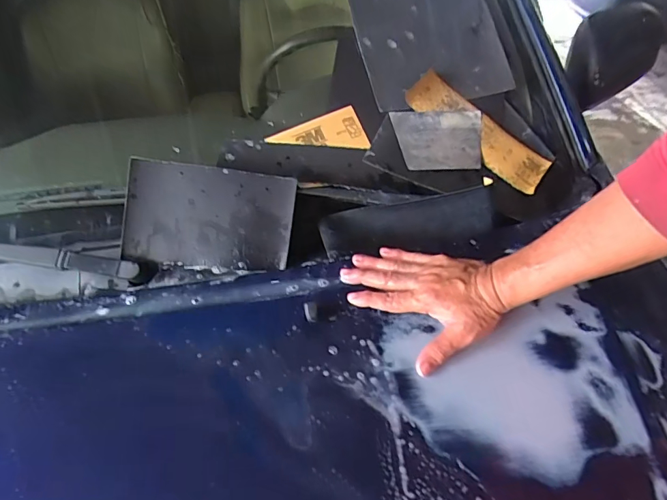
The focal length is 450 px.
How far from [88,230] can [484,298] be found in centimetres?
55.8

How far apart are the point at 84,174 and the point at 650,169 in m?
1.01

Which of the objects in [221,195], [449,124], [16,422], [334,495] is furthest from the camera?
[449,124]

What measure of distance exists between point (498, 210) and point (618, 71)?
52.3 cm

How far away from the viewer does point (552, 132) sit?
0.74 metres

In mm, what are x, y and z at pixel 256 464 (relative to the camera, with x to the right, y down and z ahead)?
(-72, 199, 416)

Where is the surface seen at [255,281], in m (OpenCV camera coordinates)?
(-0.096, 0.039, 0.554)

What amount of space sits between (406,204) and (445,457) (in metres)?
0.33

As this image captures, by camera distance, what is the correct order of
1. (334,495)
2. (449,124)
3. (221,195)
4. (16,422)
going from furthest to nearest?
(449,124)
(221,195)
(16,422)
(334,495)

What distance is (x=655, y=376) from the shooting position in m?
0.48

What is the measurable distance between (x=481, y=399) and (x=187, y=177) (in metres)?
0.47

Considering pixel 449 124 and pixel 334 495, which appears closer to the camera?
pixel 334 495

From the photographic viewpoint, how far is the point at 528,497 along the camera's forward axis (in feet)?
1.31

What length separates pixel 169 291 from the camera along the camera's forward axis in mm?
556

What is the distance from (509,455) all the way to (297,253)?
0.34m

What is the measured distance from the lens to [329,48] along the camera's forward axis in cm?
107.1

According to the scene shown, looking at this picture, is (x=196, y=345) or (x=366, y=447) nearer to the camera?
(x=366, y=447)

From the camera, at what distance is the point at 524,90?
29.09 inches

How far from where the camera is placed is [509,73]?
0.74m

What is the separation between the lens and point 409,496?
396 millimetres

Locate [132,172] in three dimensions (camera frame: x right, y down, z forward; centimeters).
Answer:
(-28.7, -11.1, 64.1)

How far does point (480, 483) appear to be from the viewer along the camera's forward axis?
0.40 meters

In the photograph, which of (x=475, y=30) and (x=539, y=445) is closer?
(x=539, y=445)
